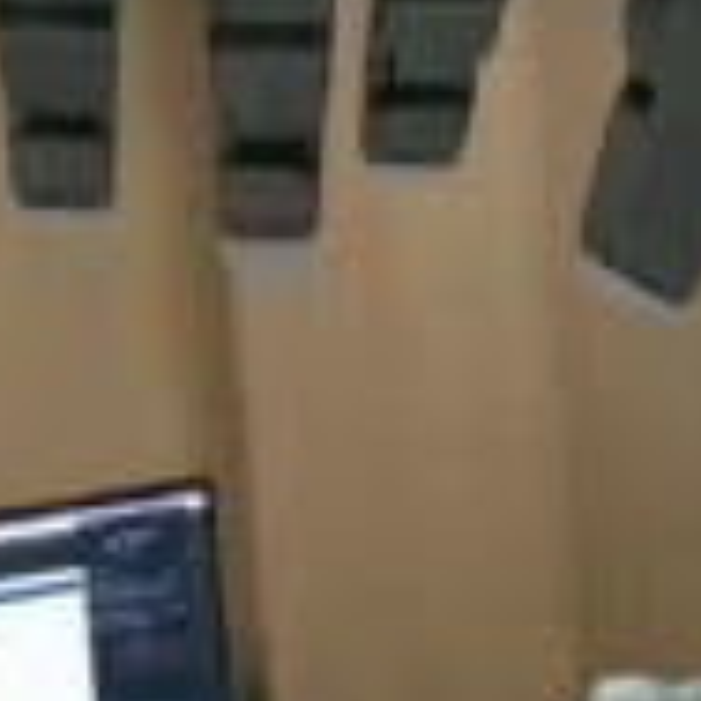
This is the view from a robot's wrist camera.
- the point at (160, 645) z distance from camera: 98 cm
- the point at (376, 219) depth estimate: 267 cm
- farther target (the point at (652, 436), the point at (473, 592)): the point at (652, 436)
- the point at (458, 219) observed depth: 272 cm
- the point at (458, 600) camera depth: 258 cm
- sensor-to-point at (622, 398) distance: 309 cm
